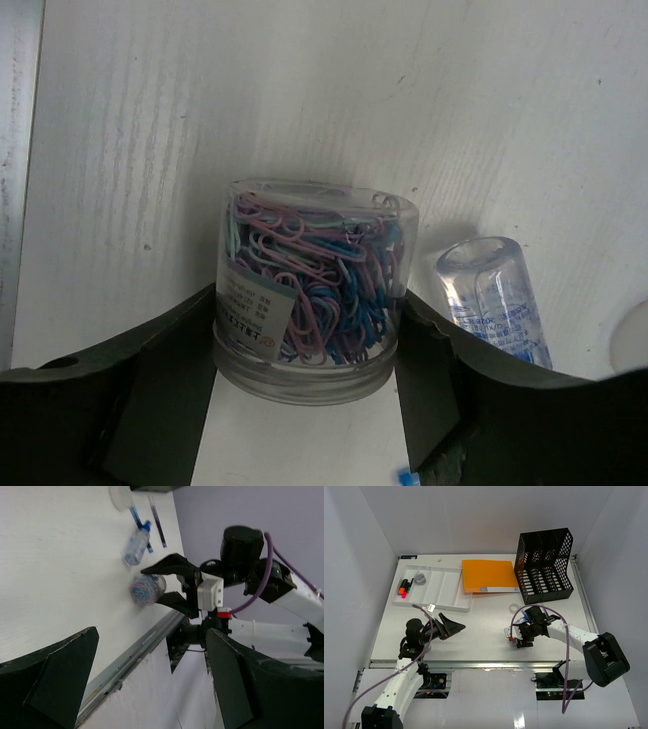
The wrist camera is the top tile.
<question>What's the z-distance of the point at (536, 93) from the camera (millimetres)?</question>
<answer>It's 152 millimetres away.</answer>
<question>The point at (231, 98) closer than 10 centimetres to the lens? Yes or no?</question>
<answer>No</answer>
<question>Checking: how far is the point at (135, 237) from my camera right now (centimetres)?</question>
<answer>The camera is 14.2 centimetres from the point at (135, 237).</answer>
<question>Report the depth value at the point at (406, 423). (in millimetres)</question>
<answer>Depth: 120 millimetres.</answer>
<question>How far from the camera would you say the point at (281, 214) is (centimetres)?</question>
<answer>10.3 centimetres or so.</answer>
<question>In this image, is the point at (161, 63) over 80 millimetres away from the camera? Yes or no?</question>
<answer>Yes</answer>
